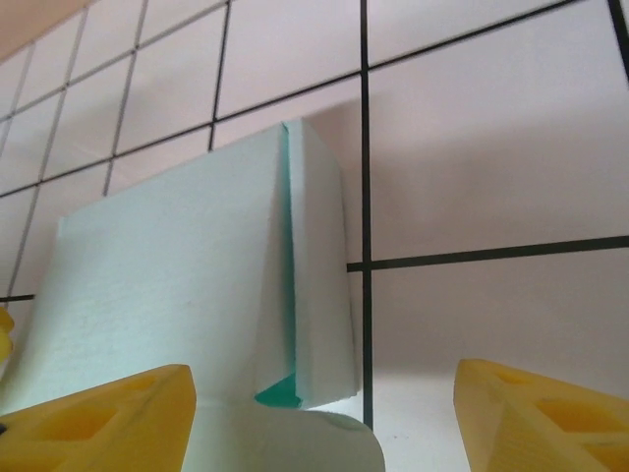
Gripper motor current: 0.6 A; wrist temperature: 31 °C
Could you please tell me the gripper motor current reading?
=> The gripper motor current is 0.6 A.
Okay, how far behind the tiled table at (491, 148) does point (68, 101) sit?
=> 0.200 metres
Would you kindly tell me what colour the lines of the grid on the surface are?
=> The grid lines are black.
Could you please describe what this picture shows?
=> A pale, box-like object with a strip of teal showing along its edge rests on a white surface with a grid of lines, with yellow gripper fingers at the bottom of the view.
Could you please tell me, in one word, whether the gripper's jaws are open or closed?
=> Open
